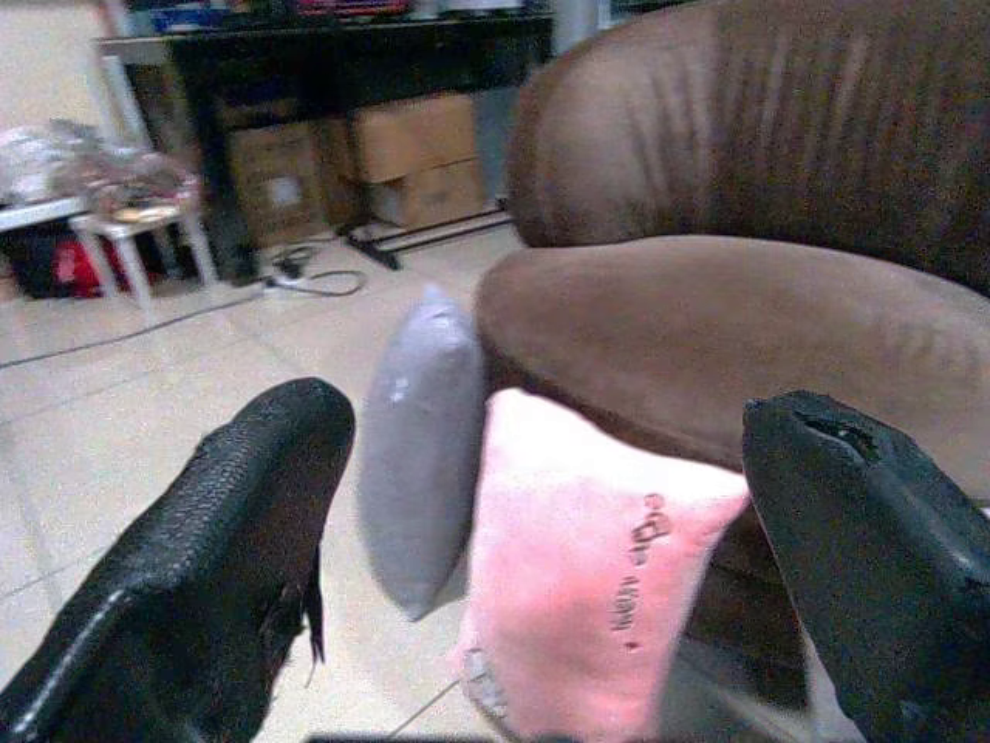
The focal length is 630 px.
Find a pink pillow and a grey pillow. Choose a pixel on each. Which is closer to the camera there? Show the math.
Pink pillow: pixel (599, 530), depth ~ 56.2 cm
Grey pillow: pixel (424, 410), depth ~ 75.4 cm
Compare the depths: 56.2 < 75.4
Closer to the camera: pink pillow
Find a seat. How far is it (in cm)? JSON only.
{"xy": [758, 174], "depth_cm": 94.8}
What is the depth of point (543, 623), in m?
0.605
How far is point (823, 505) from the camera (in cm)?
7.9
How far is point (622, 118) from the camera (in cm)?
94.8
